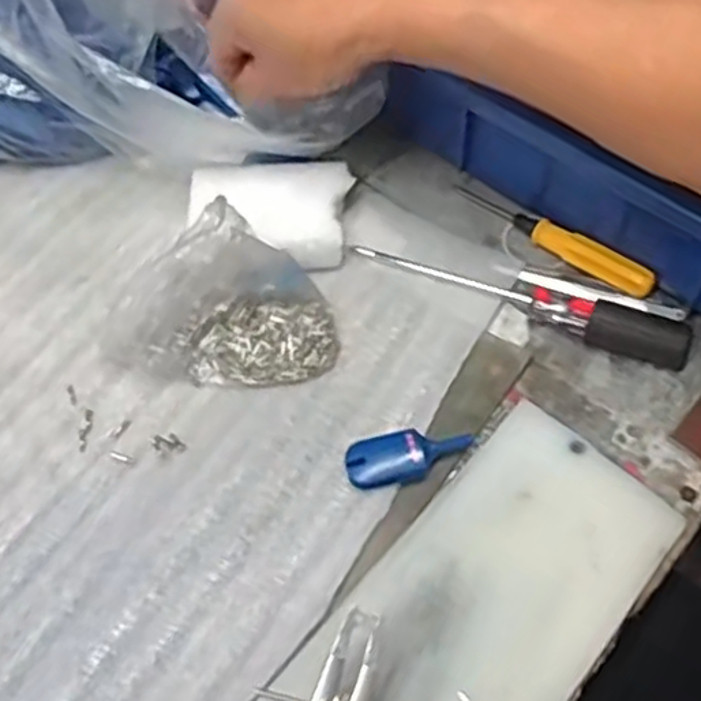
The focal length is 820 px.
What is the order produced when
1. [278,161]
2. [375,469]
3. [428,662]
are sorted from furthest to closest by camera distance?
1. [278,161]
2. [375,469]
3. [428,662]

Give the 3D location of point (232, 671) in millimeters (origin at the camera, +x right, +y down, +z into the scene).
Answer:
(-47, 128, 328)

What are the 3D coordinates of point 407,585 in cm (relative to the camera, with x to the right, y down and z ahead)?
(2.4, 9.8, 34.1)

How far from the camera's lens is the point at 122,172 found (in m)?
0.473

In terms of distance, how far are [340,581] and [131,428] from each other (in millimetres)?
124

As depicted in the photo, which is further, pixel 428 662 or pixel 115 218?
pixel 115 218

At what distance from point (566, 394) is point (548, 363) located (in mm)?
20

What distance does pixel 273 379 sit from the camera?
0.401 metres

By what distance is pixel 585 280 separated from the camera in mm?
430

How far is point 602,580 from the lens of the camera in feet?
1.126

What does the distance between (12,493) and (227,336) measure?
119 millimetres

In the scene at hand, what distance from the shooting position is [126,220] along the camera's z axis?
452 millimetres

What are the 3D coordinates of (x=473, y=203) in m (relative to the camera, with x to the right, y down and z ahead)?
(0.071, -0.084, 0.467)

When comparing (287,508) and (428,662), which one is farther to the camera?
(287,508)

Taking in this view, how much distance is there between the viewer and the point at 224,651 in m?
0.334

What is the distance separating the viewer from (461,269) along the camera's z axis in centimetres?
43.4

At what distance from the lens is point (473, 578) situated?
343 millimetres

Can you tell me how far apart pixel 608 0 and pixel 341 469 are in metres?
0.222

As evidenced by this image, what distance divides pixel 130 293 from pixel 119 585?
13.4cm

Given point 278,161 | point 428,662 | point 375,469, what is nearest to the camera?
point 428,662

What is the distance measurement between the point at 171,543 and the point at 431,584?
0.375 feet

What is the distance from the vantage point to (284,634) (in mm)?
333
